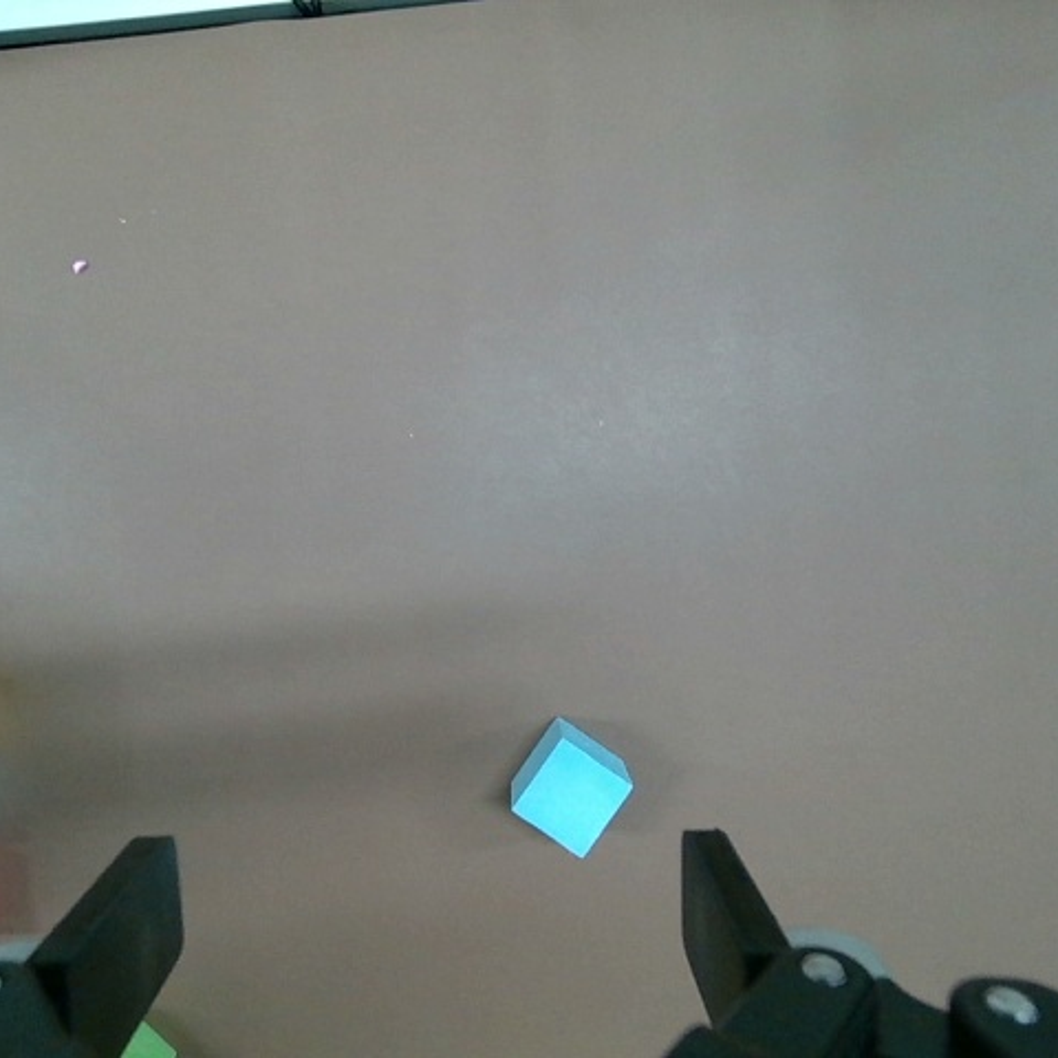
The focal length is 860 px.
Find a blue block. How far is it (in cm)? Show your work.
Position in the image: (569, 787)
Endpoints: (529, 759), (613, 817)
Apparent size = sqrt((613 - 529)^2 + (817 - 759)^2) = 102 px
Physical size: about 6.7 cm
Depth = focal length * physical size / apparent size = 860 * 6.7 / 102 = 56.5 cm
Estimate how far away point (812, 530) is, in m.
0.614
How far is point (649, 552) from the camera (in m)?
0.617
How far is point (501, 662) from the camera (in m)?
0.623
